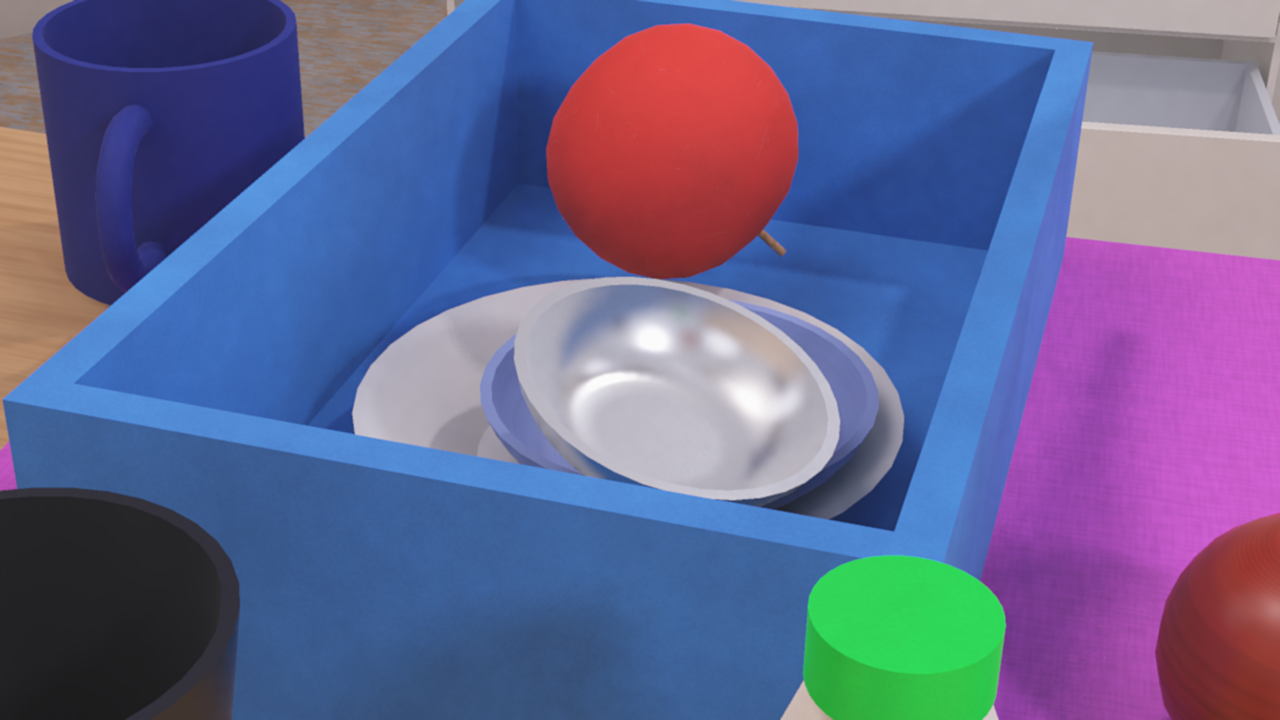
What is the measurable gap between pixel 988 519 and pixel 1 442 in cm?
27.0

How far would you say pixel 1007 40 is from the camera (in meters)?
0.618

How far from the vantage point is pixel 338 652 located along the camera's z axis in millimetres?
422

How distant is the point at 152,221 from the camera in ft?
1.945

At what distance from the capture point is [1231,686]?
15.61 inches

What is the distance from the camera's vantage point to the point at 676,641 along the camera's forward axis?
393mm

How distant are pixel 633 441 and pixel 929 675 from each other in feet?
0.621

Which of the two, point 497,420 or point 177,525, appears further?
point 497,420

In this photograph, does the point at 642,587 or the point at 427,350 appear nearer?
the point at 642,587

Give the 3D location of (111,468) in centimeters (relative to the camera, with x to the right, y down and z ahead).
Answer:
(-11.2, 2.3, 41.6)

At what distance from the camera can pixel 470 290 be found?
0.619 metres

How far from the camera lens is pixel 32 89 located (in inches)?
128.11

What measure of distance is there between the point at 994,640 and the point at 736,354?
20.5 centimetres

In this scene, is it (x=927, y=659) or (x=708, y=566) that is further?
(x=708, y=566)

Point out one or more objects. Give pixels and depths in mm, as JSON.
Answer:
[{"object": "mug", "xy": [159, 123], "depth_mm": 578}]

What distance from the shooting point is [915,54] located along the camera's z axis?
62.6 centimetres

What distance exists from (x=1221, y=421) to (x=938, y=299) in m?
0.099

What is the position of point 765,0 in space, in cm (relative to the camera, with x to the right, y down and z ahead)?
(10.7, -30.6, 166.6)
